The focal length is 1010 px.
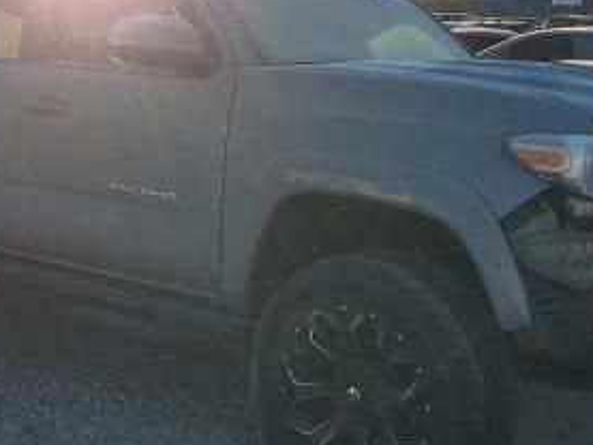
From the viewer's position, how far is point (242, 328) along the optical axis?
3699 millimetres

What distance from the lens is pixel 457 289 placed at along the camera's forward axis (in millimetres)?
3160

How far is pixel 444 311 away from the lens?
309 cm

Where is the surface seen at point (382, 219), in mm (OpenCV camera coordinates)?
(287, -11, 3438)

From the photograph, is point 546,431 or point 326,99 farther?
point 546,431

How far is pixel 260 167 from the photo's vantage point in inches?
137

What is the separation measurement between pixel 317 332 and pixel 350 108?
745 mm

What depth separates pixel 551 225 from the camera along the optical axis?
2.98 meters

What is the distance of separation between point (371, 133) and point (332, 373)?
790 mm

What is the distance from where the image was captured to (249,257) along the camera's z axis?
355 centimetres

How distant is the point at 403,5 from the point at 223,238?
1.87 meters

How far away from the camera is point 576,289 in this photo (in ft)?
9.77

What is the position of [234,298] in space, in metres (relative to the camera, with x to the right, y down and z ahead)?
(-0.22, 0.27, 3.65)

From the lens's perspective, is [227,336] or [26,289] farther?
[26,289]

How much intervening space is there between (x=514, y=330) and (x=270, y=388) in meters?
0.89

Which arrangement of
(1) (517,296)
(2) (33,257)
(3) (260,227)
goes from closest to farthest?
(1) (517,296), (3) (260,227), (2) (33,257)

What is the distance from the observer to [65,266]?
4158mm

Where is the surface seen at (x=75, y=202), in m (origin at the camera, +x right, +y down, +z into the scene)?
(-0.88, -0.08, 4.02)

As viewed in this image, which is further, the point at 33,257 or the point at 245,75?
the point at 33,257

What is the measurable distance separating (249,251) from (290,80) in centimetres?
61

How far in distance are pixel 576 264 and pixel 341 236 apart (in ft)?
2.86

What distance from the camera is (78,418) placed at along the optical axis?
14.1 ft

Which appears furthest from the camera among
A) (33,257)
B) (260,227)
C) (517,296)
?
(33,257)
